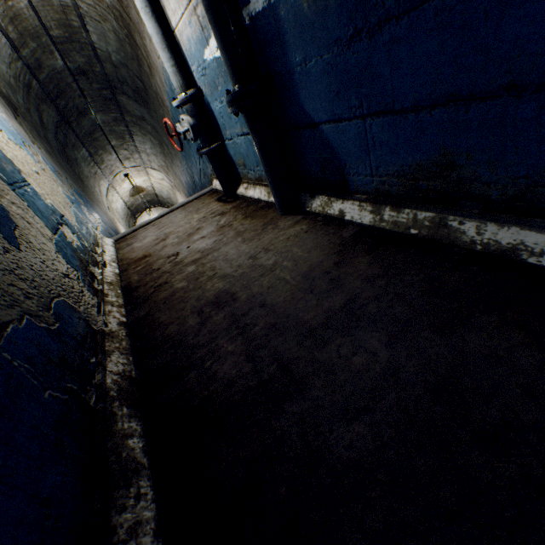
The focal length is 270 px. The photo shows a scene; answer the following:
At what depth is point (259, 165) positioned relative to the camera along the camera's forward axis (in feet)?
8.58

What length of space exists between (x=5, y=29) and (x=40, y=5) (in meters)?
0.48

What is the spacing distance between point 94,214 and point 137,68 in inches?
86.7

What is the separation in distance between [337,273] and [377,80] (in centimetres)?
91

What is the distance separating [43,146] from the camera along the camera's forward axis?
3.69 metres

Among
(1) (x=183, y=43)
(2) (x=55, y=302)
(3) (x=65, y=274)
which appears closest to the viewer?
(2) (x=55, y=302)

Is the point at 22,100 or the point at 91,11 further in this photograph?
the point at 22,100

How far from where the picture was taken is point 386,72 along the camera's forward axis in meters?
1.18

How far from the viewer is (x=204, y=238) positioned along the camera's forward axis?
2.55 meters

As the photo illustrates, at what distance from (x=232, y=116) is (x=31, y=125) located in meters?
3.10

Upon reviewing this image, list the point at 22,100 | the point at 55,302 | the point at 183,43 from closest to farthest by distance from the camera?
1. the point at 55,302
2. the point at 183,43
3. the point at 22,100

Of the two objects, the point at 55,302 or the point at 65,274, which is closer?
the point at 55,302

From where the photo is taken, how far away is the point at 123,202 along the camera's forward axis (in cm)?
719

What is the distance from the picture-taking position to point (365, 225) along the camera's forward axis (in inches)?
66.5

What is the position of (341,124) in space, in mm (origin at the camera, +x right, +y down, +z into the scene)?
(390, -830, 1530)

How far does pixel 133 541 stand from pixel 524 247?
159cm

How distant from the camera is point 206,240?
250 centimetres

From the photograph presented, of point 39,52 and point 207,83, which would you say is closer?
point 207,83

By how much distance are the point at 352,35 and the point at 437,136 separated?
59 centimetres

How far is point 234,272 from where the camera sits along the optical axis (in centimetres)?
185

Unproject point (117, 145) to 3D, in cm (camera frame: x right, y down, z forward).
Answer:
(-317, -260, 555)

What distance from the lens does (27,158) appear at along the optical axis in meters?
2.47

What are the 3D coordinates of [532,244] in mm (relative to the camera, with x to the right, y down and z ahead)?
(986, -105, 1033)
